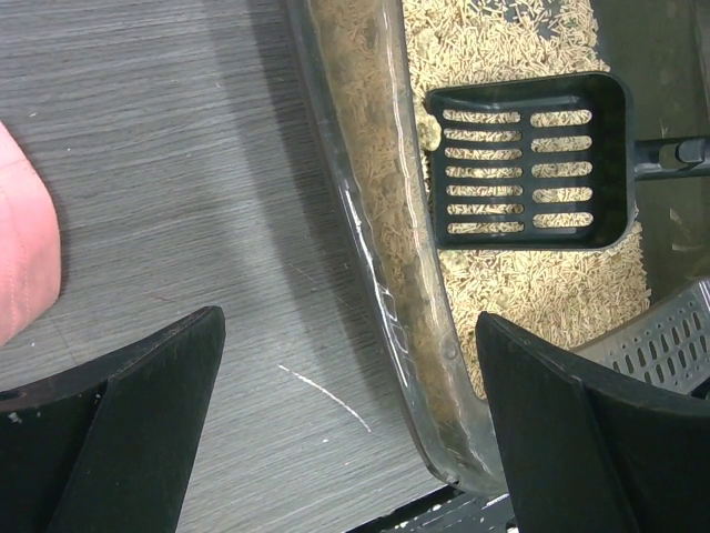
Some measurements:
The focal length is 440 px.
Rotate the picture 90 degrees anticlockwise: which edge, bottom or top, is the pink cloth located at (30, 263) now closer to? -> bottom
Scanning sideways across the image, starting from which edge, left or right, would the pink cloth located at (30, 263) turn up later? -> right
